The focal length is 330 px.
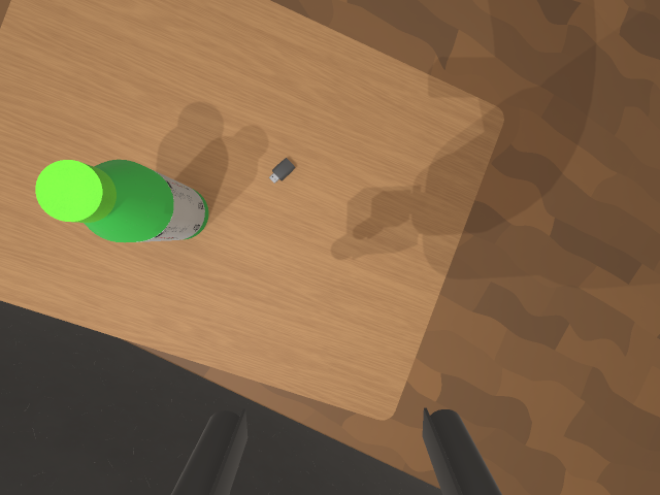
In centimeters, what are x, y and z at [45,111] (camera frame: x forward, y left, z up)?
(30.5, 26.3, 12.5)

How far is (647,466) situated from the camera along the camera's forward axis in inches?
15.62

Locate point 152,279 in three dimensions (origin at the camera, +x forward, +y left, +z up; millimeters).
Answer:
(321, 173, -32)

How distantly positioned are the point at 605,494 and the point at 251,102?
1.968 feet

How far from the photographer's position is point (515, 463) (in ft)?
1.233

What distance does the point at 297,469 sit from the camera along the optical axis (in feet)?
2.449

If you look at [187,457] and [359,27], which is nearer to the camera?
[359,27]

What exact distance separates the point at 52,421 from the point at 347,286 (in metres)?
0.573

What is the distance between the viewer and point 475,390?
1.203 ft

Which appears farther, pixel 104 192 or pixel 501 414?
pixel 501 414

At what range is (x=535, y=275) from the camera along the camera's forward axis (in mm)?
370

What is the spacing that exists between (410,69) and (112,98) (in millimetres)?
294

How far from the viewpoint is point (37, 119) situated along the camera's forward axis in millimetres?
304

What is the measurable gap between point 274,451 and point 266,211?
67.3 cm

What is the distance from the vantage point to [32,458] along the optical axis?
1.552 ft

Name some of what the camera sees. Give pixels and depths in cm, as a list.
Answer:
- bottle (122,201): 18.2 cm
- plug (282,170): 32.4 cm

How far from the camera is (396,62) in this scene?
13.44 inches

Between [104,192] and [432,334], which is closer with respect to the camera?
[104,192]
